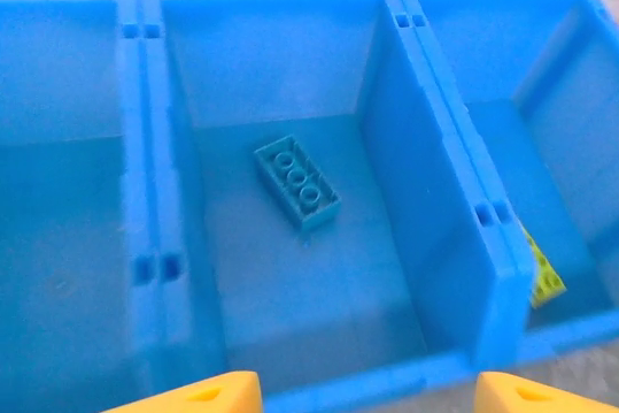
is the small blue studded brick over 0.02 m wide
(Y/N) Y
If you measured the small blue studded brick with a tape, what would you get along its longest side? 0.068 m
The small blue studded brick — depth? 0.318 m
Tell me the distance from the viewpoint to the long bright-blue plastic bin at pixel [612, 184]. 0.322 m
